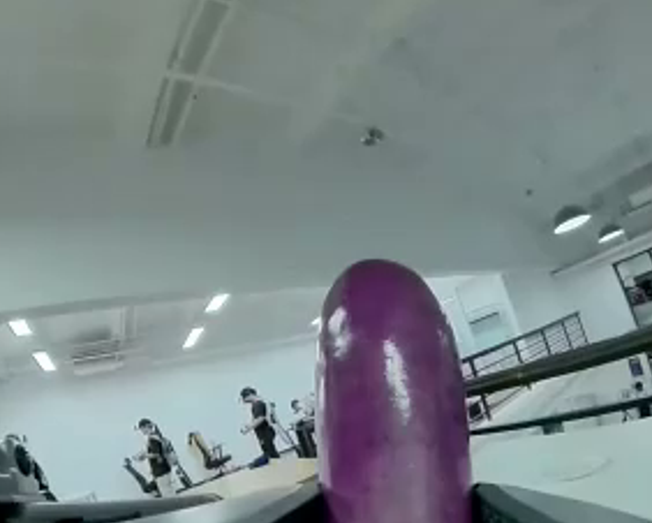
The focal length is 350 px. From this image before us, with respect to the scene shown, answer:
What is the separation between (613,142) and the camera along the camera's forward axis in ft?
13.378

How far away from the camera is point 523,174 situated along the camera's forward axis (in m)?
4.602

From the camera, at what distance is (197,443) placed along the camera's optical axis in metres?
7.074

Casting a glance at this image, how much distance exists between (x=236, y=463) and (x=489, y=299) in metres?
6.551

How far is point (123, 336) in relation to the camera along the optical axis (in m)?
7.051

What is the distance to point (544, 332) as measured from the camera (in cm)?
556.4

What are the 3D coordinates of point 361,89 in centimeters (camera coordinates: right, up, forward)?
(28.1, 160.1, 315.9)

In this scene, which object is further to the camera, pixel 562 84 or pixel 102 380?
pixel 102 380

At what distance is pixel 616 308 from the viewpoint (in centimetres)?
581.5

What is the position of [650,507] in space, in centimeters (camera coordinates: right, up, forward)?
(54.8, -41.9, 34.1)

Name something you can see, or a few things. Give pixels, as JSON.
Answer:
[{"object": "eggplant", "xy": [394, 496]}]

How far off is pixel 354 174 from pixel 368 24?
5.152 ft

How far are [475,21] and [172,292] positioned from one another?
130.60 inches

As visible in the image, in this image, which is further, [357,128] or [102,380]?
[102,380]

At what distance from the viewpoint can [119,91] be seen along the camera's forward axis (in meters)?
2.429

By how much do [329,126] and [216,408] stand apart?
6.651 metres

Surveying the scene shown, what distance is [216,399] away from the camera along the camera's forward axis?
299.32 inches

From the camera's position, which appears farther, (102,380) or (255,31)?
(102,380)
